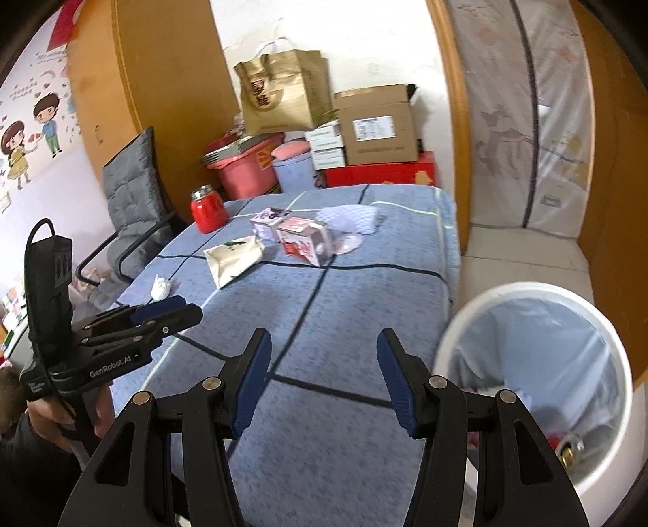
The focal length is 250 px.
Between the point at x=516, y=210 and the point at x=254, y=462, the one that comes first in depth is the point at x=254, y=462.
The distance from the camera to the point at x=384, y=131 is 0.70 m.
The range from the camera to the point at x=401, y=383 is 0.08 m.
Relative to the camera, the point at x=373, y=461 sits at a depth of 0.14 m.
